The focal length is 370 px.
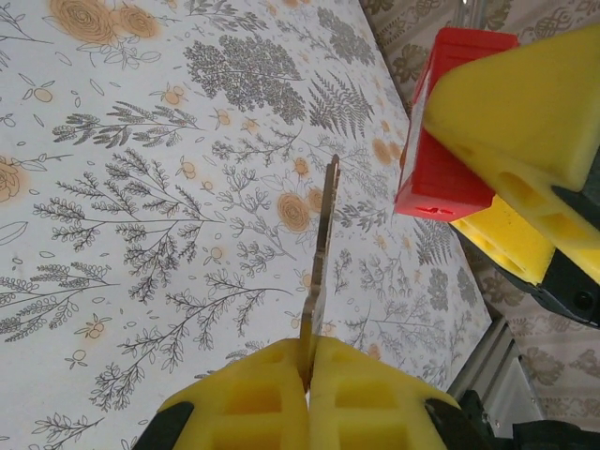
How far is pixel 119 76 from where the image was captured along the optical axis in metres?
0.264

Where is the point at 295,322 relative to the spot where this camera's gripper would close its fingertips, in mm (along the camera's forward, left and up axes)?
(212, 8, -47)

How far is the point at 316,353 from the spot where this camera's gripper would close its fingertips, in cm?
1.3

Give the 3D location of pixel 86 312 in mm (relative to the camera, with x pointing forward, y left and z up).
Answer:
(204, 122, -49)

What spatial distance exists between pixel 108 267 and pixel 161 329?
5.0 cm

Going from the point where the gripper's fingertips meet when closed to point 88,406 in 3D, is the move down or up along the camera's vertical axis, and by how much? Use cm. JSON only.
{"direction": "down", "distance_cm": 6.1}

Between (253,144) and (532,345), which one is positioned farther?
(532,345)

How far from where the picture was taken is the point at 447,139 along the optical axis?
3.36 inches

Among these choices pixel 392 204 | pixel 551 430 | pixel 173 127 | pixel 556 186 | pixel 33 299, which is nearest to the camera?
pixel 556 186

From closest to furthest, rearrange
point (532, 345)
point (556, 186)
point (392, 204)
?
1. point (556, 186)
2. point (392, 204)
3. point (532, 345)

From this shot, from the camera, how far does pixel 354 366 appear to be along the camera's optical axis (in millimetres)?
76

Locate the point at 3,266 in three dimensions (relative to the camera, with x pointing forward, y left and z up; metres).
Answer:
(0.185, 0.153, -0.021)

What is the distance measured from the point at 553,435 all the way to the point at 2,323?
0.410 meters

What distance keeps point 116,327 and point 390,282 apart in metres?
0.295

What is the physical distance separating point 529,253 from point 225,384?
10.5 centimetres

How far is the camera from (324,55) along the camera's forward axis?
480 mm

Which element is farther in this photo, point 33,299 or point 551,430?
point 551,430

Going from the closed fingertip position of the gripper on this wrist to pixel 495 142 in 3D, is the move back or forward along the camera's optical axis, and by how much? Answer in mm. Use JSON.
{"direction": "back", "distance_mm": 20}

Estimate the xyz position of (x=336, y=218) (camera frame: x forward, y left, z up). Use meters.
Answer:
(0.387, -0.035, 0.007)

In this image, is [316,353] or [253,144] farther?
[253,144]

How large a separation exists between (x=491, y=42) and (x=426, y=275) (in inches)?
16.67

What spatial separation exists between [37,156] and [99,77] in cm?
7.7

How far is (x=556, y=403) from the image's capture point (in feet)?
1.961

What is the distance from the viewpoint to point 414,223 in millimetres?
507

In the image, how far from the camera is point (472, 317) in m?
0.541

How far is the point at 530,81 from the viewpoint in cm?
7.1

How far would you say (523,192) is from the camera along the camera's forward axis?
0.265 feet
